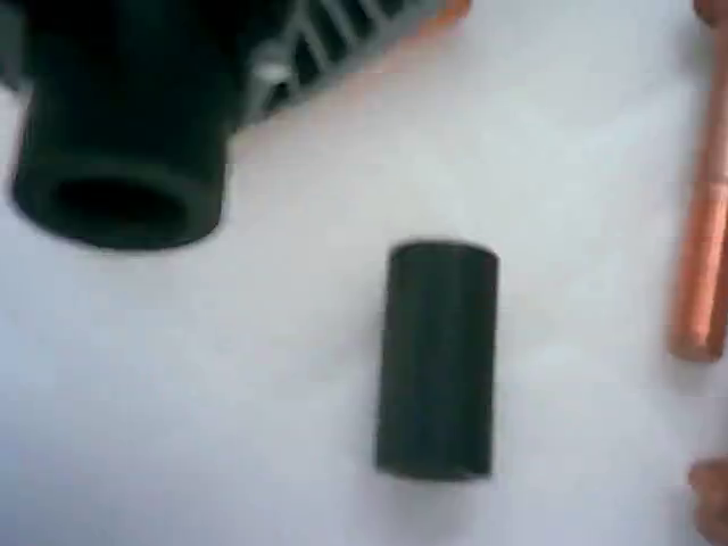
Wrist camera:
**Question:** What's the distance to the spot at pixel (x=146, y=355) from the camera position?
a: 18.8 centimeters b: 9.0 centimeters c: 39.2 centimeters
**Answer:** a: 18.8 centimeters

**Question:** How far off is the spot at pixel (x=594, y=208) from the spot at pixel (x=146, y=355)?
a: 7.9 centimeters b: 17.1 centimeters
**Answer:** b: 17.1 centimeters

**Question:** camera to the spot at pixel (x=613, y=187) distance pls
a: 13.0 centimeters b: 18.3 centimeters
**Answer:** b: 18.3 centimeters

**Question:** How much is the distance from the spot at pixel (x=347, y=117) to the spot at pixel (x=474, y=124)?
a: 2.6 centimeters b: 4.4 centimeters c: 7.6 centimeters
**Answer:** b: 4.4 centimeters

